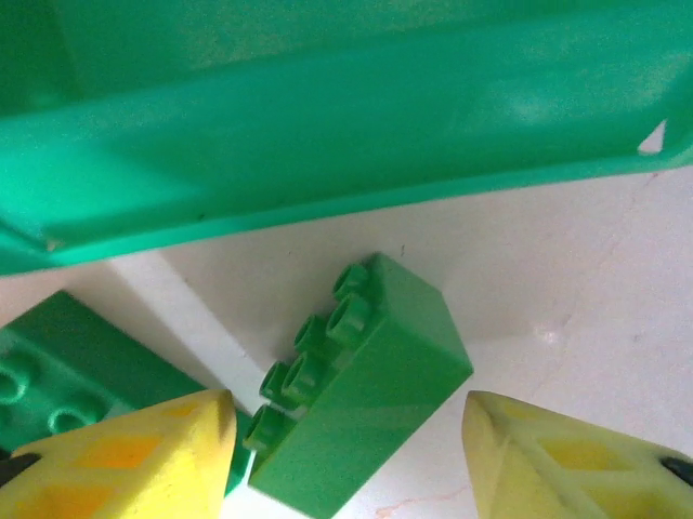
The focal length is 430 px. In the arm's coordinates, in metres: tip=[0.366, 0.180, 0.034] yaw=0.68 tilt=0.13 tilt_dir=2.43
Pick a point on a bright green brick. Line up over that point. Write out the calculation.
Bright green brick: at (368, 358)
Where the gripper would land: (350, 411)
Gap right in the image ≈ 0.004 m
Gap up in the image ≈ 0.022 m
Image right, in the arm's axes = (cos(yaw), sin(yaw)) = (cos(0.68), sin(0.68)) = (0.778, 0.629)
Image up, in the arm's axes = (-sin(yaw), cos(yaw)) = (-0.629, 0.778)
Move = gap right × image right + gap up × image up = 0.004 × (0.778, 0.629) + 0.022 × (-0.629, 0.778) = (-0.011, 0.020) m
Goal = tip + move = (0.366, 0.180) + (-0.011, 0.020) = (0.355, 0.200) m
Distance to move = √((-0.011)² + 0.020²) = 0.023 m
Already lined up (within 0.02 m)? 0.023 ≥ 0.02, so no
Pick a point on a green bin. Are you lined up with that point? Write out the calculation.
Green bin: at (326, 142)
Where the gripper would land: (350, 411)
Gap right in the image ≈ -0.003 m
Gap up in the image ≈ 0.059 m
Image right, in the arm's axes = (cos(yaw), sin(yaw)) = (cos(0.68), sin(0.68)) = (0.778, 0.629)
Image up, in the arm's axes = (-sin(yaw), cos(yaw)) = (-0.629, 0.778)
Move = gap right × image right + gap up × image up = -0.003 × (0.778, 0.629) + 0.059 × (-0.629, 0.778) = (-0.039, 0.044) m
Goal = tip + move = (0.366, 0.180) + (-0.039, 0.044) = (0.327, 0.224) m
Distance to move = √((-0.039)² + 0.044²) = 0.059 m
Lined up (within 0.02 m)? 0.059 ≥ 0.02, so no
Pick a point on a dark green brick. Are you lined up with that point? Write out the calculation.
Dark green brick: at (54, 373)
Where the gripper would land: (350, 411)
Gap right in the image ≈ -0.064 m
Gap up in the image ≈ 0.010 m
Image right, in the arm's axes = (cos(yaw), sin(yaw)) = (cos(0.68), sin(0.68)) = (0.778, 0.629)
Image up, in the arm's axes = (-sin(yaw), cos(yaw)) = (-0.629, 0.778)
Move = gap right × image right + gap up × image up = -0.064 × (0.778, 0.629) + 0.010 × (-0.629, 0.778) = (-0.056, -0.032) m
Goal = tip + move = (0.366, 0.180) + (-0.056, -0.032) = (0.310, 0.148) m
Distance to move = √((-0.056)² + (-0.032)²) = 0.064 m
Lined up (within 0.02 m)? 0.064 ≥ 0.02, so no
